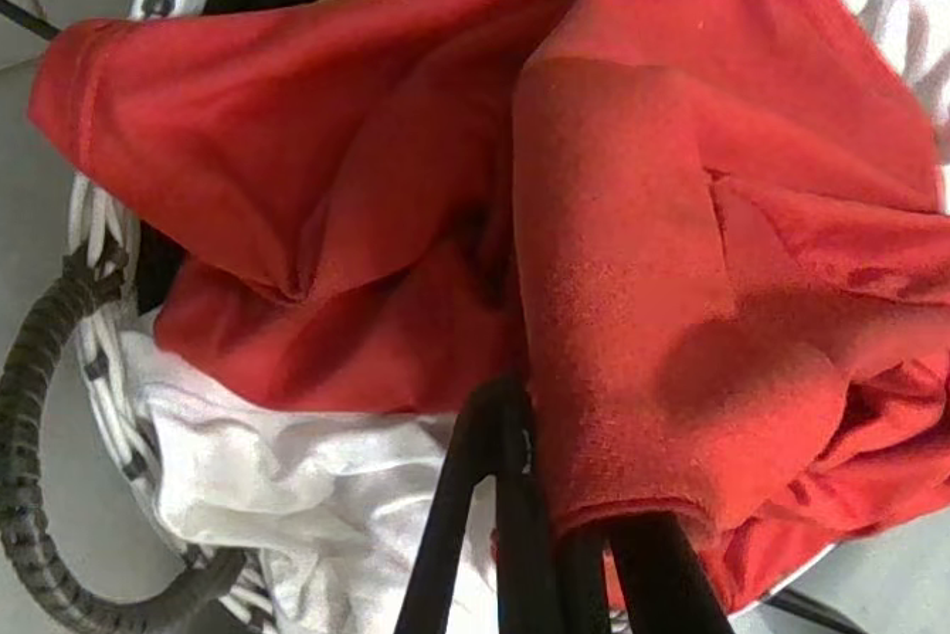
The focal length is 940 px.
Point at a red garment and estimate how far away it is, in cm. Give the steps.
Position in the image: (413, 97)
Endpoints: (266, 404), (880, 58)
Apparent size = sqrt((880 - 266)^2 + (404 - 58)^2) = 705 px
True size ≈ 22.3 cm
Depth = focal length * true size / apparent size = 940 * 22.3 / 705 = 29.7 cm
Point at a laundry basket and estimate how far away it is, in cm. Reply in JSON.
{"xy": [122, 257], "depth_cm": 31.2}
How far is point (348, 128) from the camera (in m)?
0.296
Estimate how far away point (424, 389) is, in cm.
32.3
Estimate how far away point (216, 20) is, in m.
0.284
